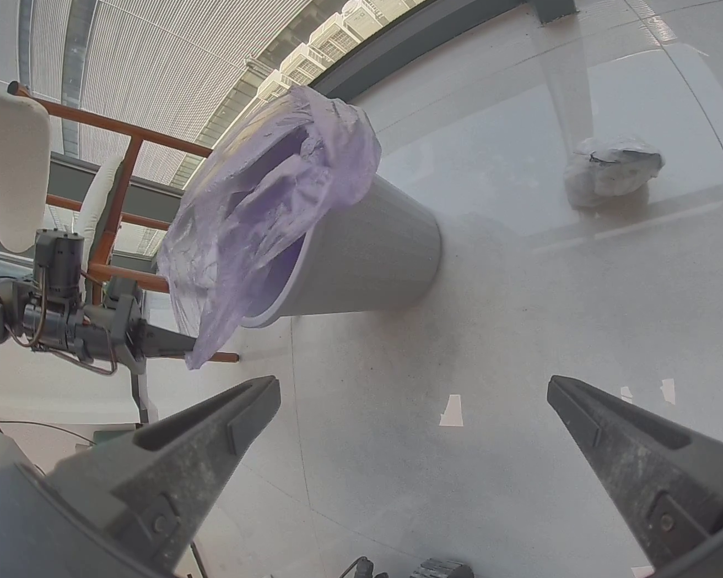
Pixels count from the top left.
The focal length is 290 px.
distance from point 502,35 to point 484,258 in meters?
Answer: 0.393 m
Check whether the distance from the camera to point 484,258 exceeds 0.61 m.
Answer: no
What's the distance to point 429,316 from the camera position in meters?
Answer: 0.407 m
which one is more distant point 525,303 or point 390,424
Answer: point 390,424
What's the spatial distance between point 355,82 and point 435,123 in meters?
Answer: 0.249 m
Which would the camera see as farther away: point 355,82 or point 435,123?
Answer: point 355,82
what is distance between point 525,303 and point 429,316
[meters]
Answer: 0.140 m
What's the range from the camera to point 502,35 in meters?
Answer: 0.324 m
